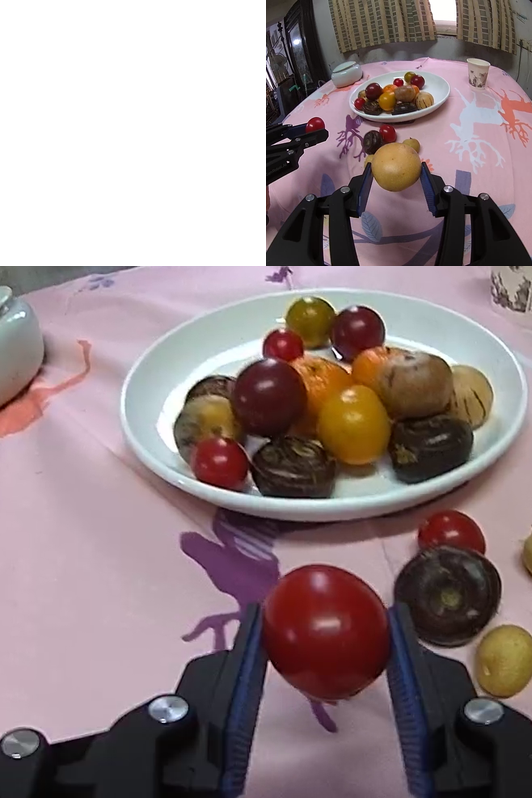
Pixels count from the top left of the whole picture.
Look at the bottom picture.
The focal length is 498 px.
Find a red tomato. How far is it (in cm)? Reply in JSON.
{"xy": [325, 630], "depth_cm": 10.2}
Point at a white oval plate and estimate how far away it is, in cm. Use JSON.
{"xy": [494, 355], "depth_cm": 31.7}
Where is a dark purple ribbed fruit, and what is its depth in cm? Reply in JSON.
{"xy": [447, 596], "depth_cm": 18.8}
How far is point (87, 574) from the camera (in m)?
0.23
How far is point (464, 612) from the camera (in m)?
0.18
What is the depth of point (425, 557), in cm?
19.6
